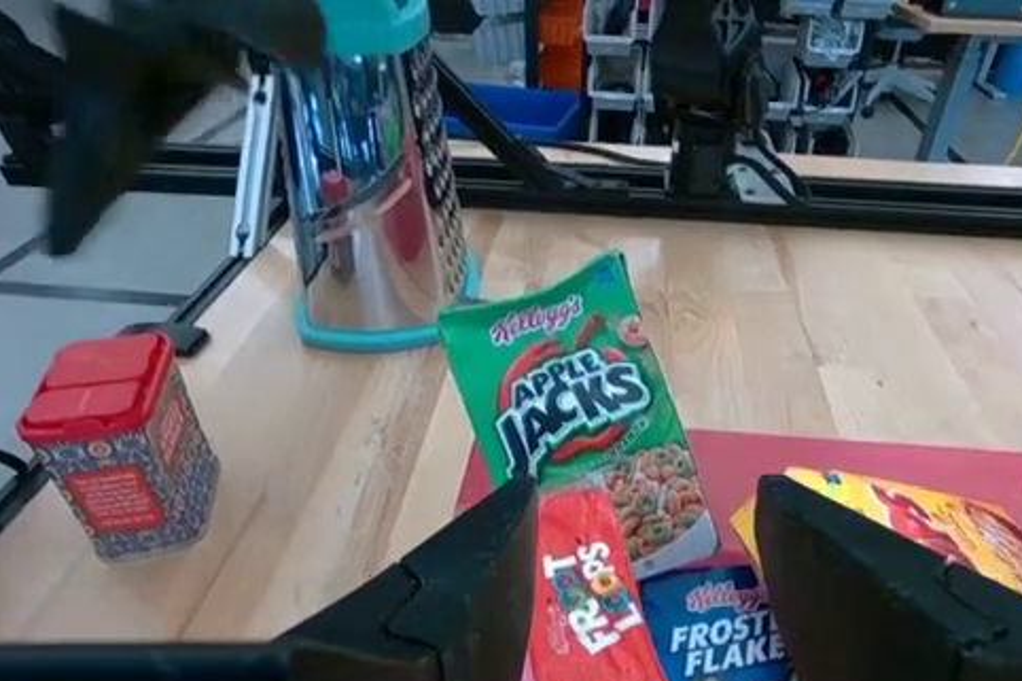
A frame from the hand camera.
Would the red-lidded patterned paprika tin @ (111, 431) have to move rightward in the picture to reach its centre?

Yes.

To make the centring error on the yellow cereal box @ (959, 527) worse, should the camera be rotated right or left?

Left.

